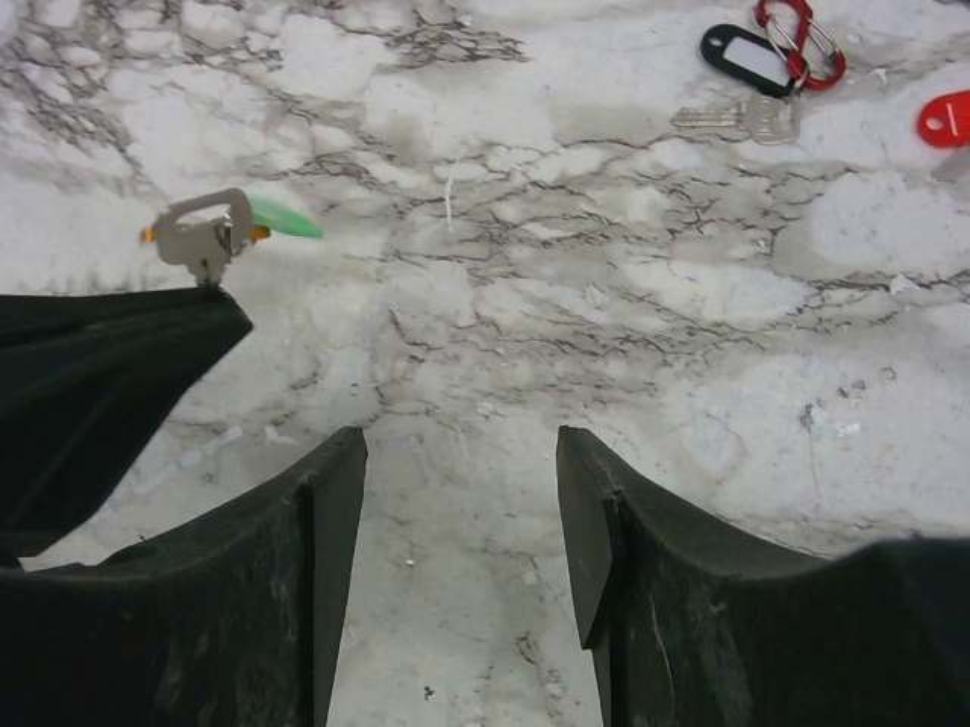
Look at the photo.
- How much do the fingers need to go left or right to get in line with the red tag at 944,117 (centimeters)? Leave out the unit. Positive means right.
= 19.6
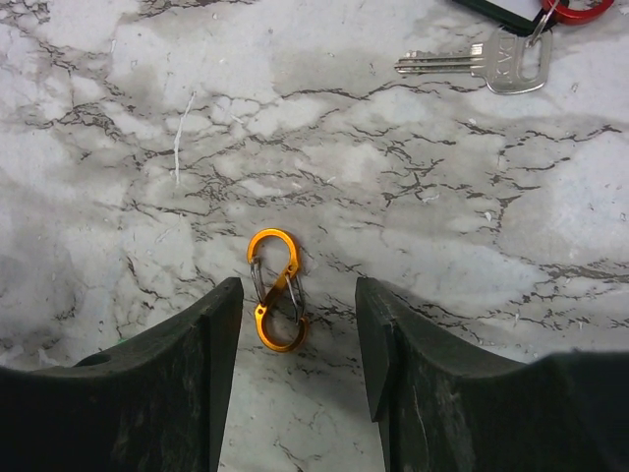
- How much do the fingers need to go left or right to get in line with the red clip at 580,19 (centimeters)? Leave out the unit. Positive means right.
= 9.4
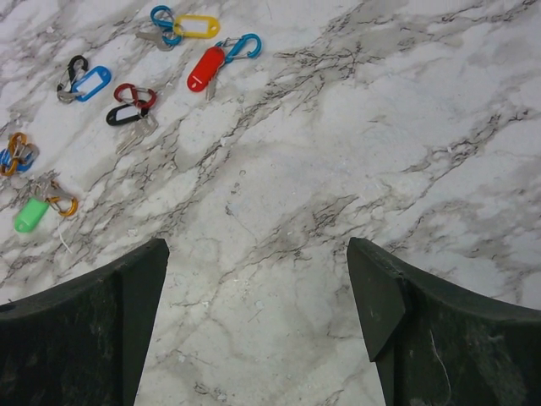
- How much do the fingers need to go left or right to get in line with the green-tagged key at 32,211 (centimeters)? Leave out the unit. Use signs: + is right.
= -24.2
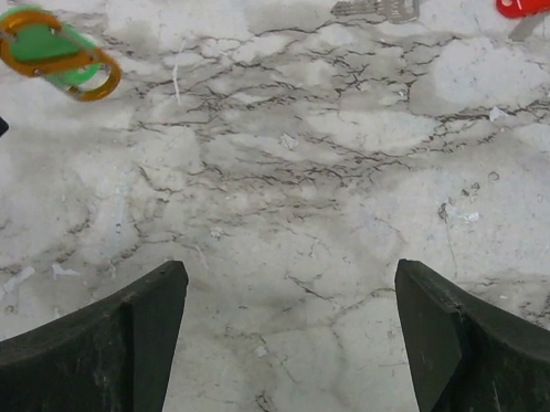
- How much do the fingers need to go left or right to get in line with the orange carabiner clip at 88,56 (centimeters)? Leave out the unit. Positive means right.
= -7.3
